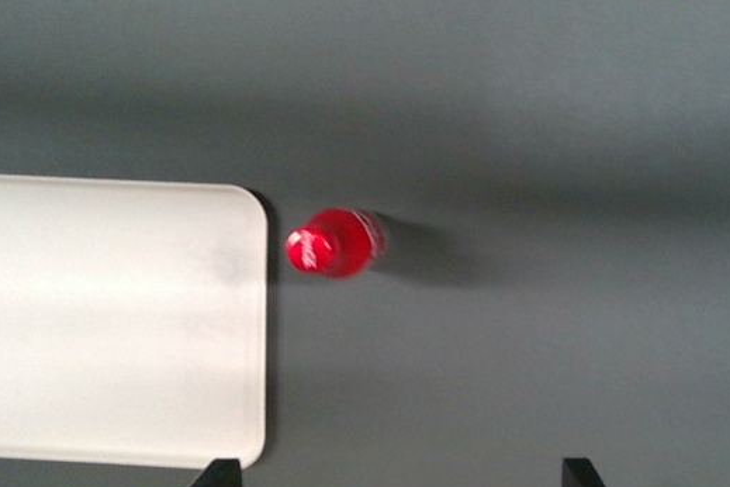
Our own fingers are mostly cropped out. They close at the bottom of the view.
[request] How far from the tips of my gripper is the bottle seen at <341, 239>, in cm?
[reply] 21.0
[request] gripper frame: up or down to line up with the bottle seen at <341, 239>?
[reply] up
